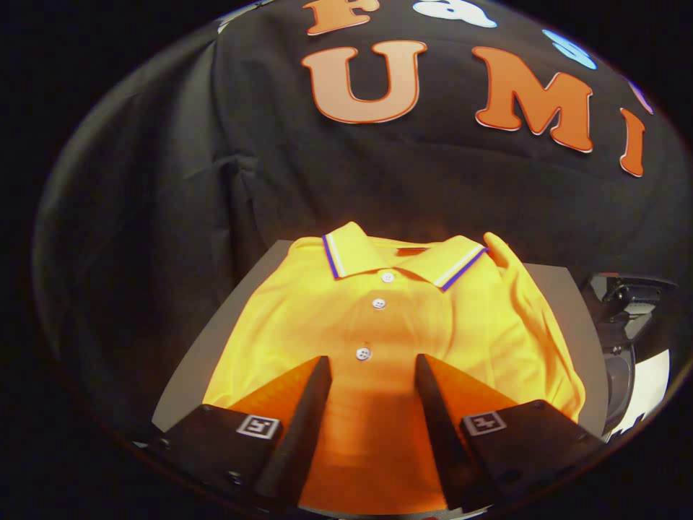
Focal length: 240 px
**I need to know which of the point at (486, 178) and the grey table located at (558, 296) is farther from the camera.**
The point at (486, 178)

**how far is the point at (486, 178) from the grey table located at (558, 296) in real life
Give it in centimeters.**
Approximately 49.5 cm

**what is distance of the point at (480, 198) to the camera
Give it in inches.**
Approximately 22.7 in

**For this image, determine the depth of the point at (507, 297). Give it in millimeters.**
Approximately 168 mm

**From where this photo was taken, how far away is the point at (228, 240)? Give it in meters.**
Approximately 0.774 m

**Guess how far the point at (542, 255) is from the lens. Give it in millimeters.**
Approximately 609 mm

